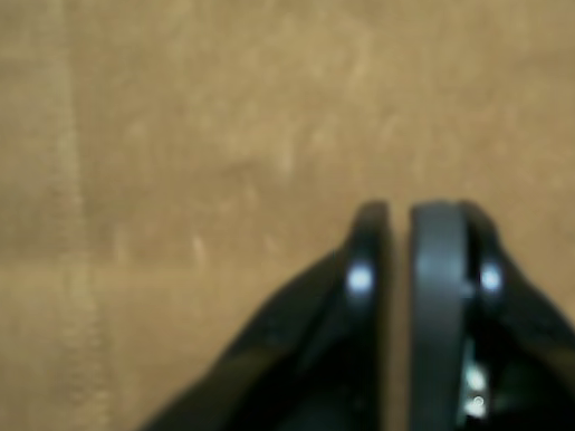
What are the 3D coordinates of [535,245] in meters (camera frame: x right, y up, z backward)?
(0.053, -0.006, -0.124)

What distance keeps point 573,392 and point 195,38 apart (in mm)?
112

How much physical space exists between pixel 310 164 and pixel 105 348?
5.4 centimetres

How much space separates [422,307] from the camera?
91mm

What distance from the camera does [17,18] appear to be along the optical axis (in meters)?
0.147

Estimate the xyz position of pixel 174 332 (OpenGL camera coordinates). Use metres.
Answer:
(-0.021, -0.023, -0.121)

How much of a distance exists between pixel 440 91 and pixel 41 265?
3.53 inches

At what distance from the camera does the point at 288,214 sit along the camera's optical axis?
5.06 inches

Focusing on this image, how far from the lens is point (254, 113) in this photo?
0.137m

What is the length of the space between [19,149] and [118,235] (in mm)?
29

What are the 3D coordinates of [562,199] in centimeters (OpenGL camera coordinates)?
(6.1, 0.4, -12.7)

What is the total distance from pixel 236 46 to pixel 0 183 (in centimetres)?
5.6

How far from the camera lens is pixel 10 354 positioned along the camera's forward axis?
0.126 m

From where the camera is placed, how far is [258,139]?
13.4cm

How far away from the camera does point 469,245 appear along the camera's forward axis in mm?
96

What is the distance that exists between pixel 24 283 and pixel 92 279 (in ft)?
0.044

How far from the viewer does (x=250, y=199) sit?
5.10 inches

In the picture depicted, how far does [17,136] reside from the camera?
140 millimetres
